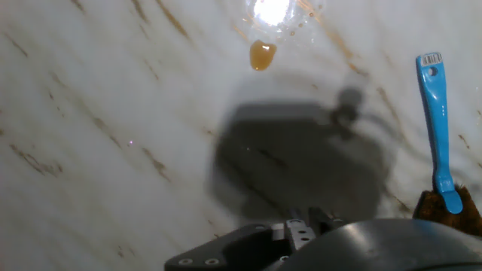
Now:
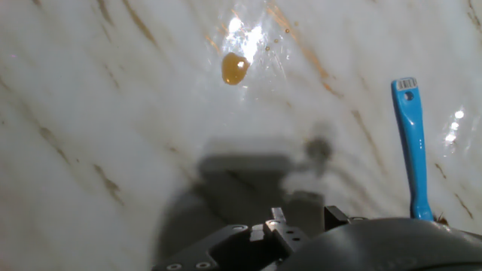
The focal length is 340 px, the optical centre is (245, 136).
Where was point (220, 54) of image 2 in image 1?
[248, 42]
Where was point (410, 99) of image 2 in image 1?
[434, 75]
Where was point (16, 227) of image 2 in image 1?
[82, 203]
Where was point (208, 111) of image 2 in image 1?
[239, 96]
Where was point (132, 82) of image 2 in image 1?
[169, 73]
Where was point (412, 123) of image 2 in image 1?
[435, 98]
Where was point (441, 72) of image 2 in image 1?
[467, 45]
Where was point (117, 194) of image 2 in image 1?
[164, 173]
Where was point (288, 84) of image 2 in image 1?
[313, 66]
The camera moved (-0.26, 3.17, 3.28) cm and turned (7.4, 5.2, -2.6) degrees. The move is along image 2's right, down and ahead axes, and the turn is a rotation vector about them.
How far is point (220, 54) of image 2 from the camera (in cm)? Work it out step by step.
Match in image 1: (248, 42)
Lens distortion: small
Corrected for the turn = (248, 42) rotated by (-7.4, -5.2, 2.6) degrees = (221, 87)
Shift in y = 87 - 54 = 33 px
Pixels from centre = 87 - 136 = -49 px
Depth = (focal length * move down - pixels from centre * move ahead) / shift = (340 * 3.17 - (-49) * 3.28) / 33 = (1077.8 - (-160.72)) / 33 = 1238.52 / 33 = 37.5 cm
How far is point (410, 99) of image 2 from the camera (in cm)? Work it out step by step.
Match in image 1: (434, 75)
Lens distortion: small
Corrected for the turn = (434, 75) rotated by (-7.4, -5.2, 2.6) degrees = (395, 129)
Shift in y = 129 - 99 = 30 px
Pixels from centre = 129 - 136 = -7 px
Depth = (focal length * move down - pixels from centre * move ahead) / shift = (340 * 3.17 - (-7) * 3.28) / 30 = (1077.8 - (-22.96)) / 30 = 1100.76 / 30 = 36.7 cm
